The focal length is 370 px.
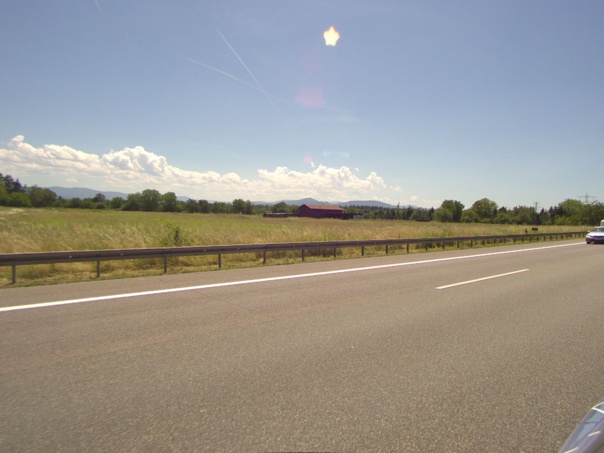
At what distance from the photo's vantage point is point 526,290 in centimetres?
839

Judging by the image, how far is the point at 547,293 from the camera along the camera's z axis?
26.3ft

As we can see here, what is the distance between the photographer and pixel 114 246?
537 inches

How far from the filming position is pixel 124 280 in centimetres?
1017

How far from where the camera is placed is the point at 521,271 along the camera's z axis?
38.1 feet

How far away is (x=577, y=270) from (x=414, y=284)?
6507mm

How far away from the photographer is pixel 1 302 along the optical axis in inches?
283

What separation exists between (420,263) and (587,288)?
20.3ft

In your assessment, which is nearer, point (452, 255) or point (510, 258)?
point (510, 258)

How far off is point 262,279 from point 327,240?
22.3ft

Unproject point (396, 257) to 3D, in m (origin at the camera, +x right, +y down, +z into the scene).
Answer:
(4.25, 1.34, 16.79)

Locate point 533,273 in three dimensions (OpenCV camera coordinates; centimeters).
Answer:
(702, 137, 1136)

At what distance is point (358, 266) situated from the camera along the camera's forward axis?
1316cm

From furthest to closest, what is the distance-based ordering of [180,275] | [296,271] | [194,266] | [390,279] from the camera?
[194,266], [296,271], [180,275], [390,279]

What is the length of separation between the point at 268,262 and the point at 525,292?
904 cm

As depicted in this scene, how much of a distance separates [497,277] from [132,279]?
10090 millimetres

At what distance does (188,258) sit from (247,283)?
19.0ft

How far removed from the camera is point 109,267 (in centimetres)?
1273

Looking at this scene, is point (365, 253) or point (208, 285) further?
point (365, 253)

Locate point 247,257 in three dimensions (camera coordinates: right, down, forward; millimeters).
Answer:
(-2399, 1312, 16484)

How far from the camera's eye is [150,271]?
12.4m

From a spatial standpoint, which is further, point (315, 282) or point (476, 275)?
point (476, 275)

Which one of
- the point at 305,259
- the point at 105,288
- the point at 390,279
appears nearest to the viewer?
the point at 105,288
